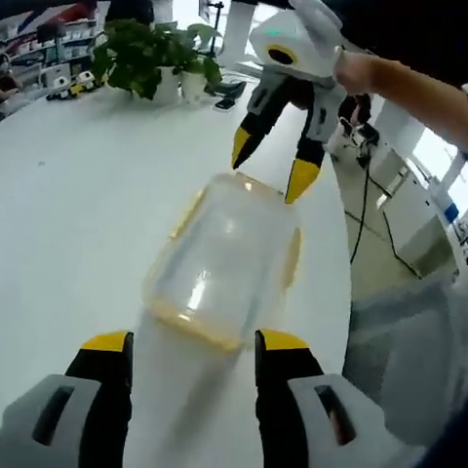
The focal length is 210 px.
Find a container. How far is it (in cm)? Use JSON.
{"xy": [217, 283], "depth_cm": 23.0}
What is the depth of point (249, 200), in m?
0.32
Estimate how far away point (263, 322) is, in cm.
21.1
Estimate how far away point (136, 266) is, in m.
0.22
